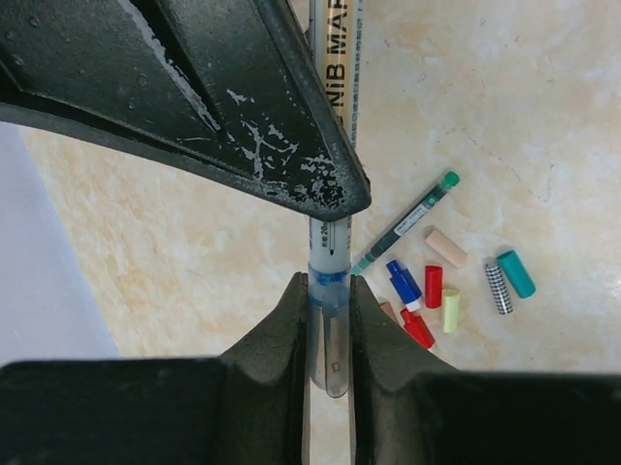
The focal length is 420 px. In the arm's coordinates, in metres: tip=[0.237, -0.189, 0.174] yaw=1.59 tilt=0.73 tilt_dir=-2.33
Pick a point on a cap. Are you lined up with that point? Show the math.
Cap: pixel (334, 368)
Where the gripper would land if it went straight down: (464, 185)
Gap right in the picture ≈ 0.019 m, after correcting for the viewing angle (in raw pixels, the point is left of the landing spot)
Gap up in the picture ≈ -0.008 m
Picture right, in the arm's axes = (cos(yaw), sin(yaw)) = (cos(1.59), sin(1.59)) = (-0.019, 1.000)
Picture up, in the arm's axes = (-sin(yaw), cos(yaw)) = (-1.000, -0.019)
Move = gap right × picture right + gap up × picture up = 0.019 × (-0.019, 1.000) + (-0.008) × (-1.000, -0.019) = (0.008, 0.019) m
New position = tip + move = (0.237, -0.189) + (0.008, 0.019) = (0.245, -0.170) m
Length of the move = √(0.008² + 0.019²) = 0.021 m
Lined up (within 0.02 m)? 0.021 ≥ 0.02, so no
